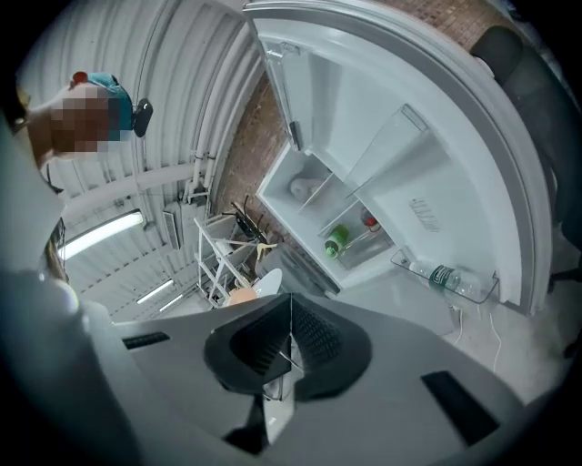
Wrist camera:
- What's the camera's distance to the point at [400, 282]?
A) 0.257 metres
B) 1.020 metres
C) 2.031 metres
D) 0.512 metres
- D) 0.512 metres
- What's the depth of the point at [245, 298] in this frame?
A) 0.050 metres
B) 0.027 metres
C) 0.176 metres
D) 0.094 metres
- C) 0.176 metres
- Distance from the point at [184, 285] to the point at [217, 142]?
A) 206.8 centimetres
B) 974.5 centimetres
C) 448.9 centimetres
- C) 448.9 centimetres
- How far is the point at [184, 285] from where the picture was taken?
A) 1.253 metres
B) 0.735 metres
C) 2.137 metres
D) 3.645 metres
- D) 3.645 metres
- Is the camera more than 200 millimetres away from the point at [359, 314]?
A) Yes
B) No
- B) No
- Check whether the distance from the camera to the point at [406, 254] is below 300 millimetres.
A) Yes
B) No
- B) No
